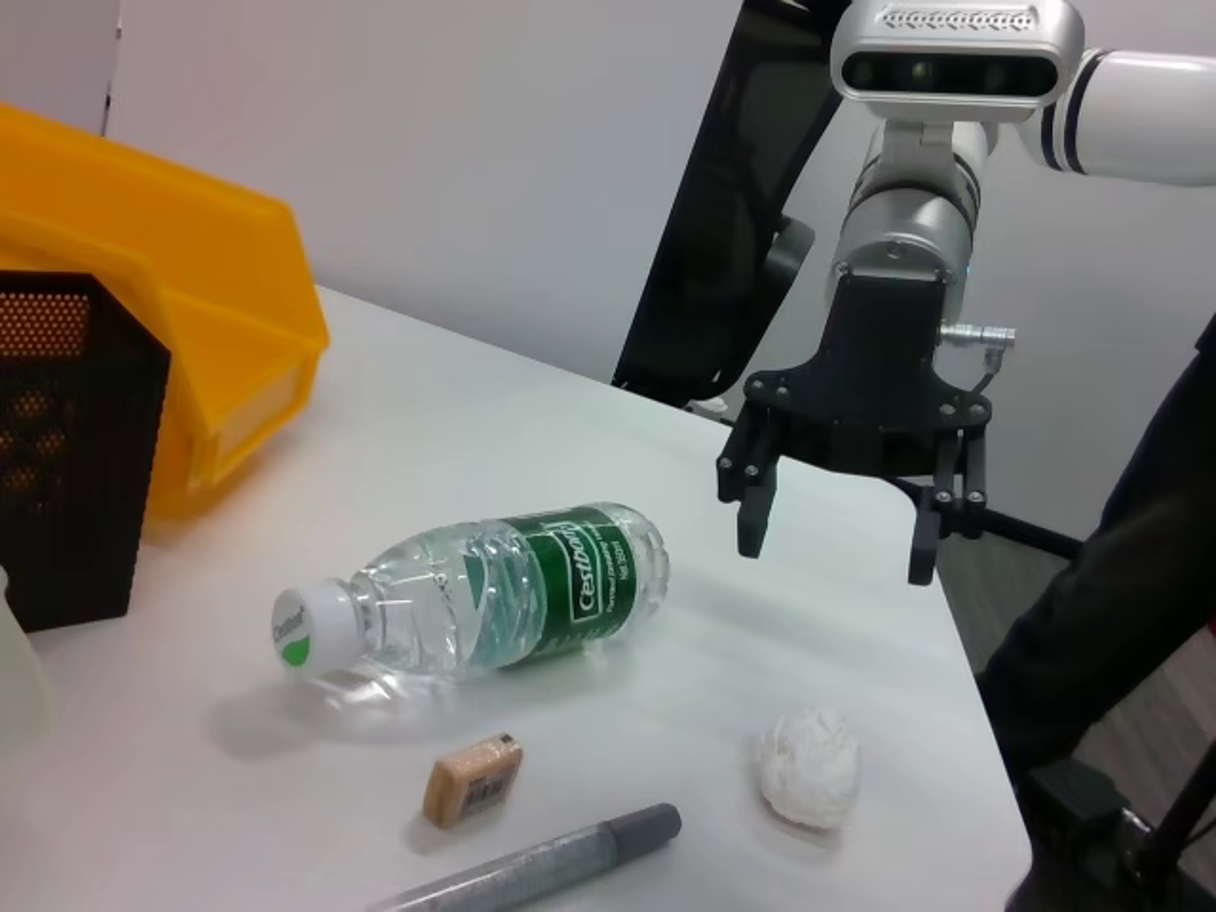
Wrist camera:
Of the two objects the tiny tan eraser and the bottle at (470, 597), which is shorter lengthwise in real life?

The tiny tan eraser.

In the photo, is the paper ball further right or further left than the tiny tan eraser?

Right.

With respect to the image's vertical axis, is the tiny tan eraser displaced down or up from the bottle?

Down.

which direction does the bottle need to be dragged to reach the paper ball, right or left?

Right.

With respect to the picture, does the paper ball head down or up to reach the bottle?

Up.

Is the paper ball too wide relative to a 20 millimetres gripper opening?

Yes.

